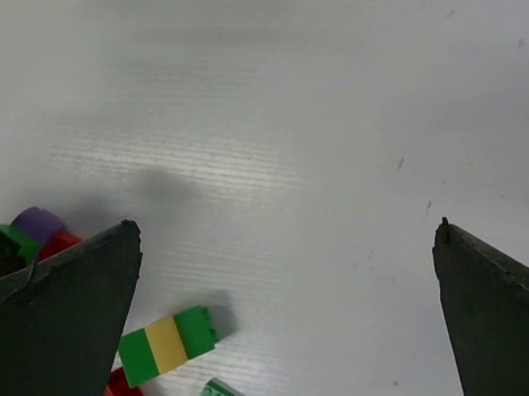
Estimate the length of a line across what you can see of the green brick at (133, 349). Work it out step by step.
Physical span ≈ 3.1 cm
Edges: (128, 333), (144, 381)
Apparent span = √((144 − 128)² + (381 − 333)²) = 51 px
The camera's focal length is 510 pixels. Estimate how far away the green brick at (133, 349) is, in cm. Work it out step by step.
Depth = focal length × physical span ÷ apparent span = 510 × 3.1 ÷ 51 = 31.0 cm
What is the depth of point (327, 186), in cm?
37.4
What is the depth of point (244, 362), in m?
0.370
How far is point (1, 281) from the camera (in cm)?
10.0
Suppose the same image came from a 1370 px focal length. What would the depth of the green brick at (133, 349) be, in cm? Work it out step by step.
Depth = focal length × physical span ÷ apparent span = 1370 × 3.1 ÷ 51 = 83.3 cm
